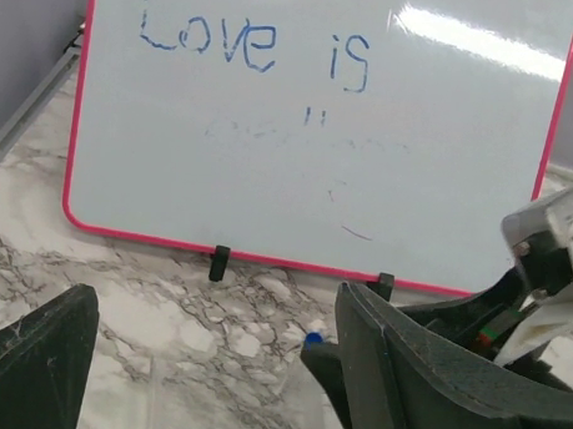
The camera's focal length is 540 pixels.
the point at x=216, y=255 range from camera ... 47.4 cm
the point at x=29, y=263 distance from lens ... 46.4 cm
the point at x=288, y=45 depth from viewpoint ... 46.9 cm
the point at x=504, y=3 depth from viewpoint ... 47.2 cm
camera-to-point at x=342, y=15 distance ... 46.8 cm
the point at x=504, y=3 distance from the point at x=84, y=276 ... 43.2 cm
